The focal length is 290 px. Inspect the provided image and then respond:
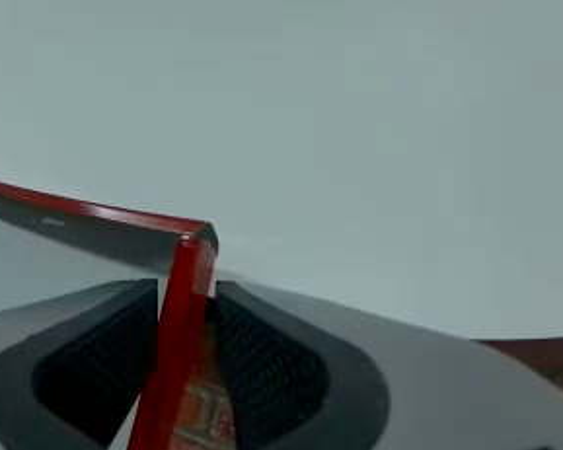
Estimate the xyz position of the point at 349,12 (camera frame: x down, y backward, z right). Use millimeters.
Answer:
(-114, -142, 46)

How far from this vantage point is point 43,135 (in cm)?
15.5

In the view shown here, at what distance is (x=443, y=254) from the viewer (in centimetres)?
14.7

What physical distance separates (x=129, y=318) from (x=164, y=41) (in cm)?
15.8

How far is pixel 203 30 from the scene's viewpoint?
0.146 m

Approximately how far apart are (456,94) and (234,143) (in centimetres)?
12.0

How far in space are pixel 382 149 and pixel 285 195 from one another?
53mm

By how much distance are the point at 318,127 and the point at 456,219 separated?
0.081m

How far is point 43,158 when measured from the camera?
0.155 metres

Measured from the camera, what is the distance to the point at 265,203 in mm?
149

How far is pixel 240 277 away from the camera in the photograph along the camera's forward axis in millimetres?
151

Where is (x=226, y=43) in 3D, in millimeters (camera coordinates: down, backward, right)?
(-103, -146, -27)

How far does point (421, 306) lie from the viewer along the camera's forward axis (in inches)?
5.82

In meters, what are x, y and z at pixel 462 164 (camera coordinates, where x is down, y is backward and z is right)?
(-0.024, -0.144, 0.091)

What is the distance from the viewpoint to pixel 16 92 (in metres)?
0.156

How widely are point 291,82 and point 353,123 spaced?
3.9cm

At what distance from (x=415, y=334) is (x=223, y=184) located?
128 mm

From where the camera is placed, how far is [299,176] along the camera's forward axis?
0.484ft
